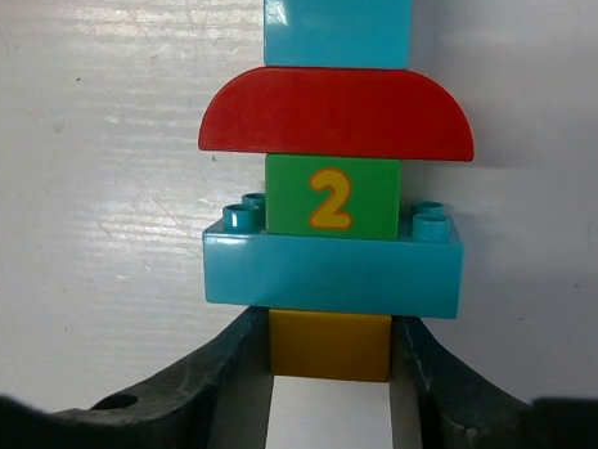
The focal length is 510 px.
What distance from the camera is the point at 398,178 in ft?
0.360

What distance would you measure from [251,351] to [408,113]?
0.061 meters

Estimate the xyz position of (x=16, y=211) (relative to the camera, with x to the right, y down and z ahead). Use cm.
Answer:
(-9.0, -0.4, 17.1)

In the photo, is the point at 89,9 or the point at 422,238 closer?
the point at 422,238

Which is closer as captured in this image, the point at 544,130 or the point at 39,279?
the point at 544,130

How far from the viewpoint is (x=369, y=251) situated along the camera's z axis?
113mm

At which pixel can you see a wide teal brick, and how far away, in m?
[333,273], 0.116 m

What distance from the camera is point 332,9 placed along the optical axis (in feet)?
0.346

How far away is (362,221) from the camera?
0.113m

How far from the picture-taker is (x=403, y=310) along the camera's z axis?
0.115 meters

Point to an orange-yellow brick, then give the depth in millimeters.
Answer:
(331,353), 123 millimeters

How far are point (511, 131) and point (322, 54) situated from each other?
57 mm

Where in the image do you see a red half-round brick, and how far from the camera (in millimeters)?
[336, 113], 108 millimeters

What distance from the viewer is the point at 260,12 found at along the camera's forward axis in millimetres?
139

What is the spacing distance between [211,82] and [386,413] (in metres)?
0.113

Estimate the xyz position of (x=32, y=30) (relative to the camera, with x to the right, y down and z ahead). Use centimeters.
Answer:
(-7.6, -5.6, 15.5)

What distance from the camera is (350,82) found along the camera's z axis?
0.350 feet

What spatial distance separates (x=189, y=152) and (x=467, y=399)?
4.24 inches

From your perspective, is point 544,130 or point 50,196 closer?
point 544,130

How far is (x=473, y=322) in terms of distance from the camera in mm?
144
